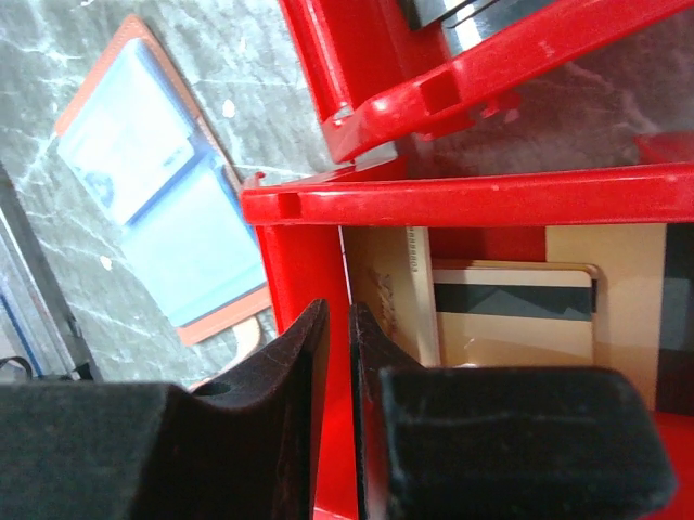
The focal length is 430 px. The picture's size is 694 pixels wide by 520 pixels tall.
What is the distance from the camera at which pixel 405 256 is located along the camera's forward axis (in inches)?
6.55

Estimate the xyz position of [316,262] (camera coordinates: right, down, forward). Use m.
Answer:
(-0.014, 0.002, 0.155)

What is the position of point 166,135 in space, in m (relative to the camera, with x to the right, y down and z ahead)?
(-0.095, -0.061, 0.214)

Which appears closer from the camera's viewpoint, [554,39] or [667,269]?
[554,39]

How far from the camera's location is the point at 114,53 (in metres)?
0.220

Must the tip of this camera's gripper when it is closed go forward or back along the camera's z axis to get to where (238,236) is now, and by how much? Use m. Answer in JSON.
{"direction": "forward", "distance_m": 0.068}

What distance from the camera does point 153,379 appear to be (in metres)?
0.314

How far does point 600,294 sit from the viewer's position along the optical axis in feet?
0.497

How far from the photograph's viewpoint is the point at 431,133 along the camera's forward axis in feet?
0.329

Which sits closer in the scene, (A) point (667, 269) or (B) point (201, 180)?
(A) point (667, 269)

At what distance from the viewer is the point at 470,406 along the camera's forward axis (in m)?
0.033

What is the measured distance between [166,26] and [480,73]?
7.40 inches

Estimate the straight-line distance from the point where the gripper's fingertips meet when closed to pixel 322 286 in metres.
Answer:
0.014

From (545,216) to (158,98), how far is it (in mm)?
195

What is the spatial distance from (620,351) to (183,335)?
233 millimetres

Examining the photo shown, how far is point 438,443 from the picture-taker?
1.21 inches

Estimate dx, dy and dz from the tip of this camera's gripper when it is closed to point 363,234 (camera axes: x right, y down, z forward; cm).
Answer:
(0.7, -2.6, 2.3)

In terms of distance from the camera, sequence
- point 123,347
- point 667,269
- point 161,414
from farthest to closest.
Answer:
point 123,347 > point 667,269 > point 161,414

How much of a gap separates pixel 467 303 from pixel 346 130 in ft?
0.280

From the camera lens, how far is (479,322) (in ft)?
0.551

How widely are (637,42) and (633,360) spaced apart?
0.350 feet

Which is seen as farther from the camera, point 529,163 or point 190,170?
point 190,170

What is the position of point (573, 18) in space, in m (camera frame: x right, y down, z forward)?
(0.037, -0.041, 0.072)

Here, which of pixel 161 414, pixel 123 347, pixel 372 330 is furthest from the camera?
pixel 123 347

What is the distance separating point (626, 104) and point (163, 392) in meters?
0.158

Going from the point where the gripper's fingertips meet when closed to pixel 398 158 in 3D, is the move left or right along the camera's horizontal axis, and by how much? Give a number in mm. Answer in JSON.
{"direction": "right", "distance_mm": 20}

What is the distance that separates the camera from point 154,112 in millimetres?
211
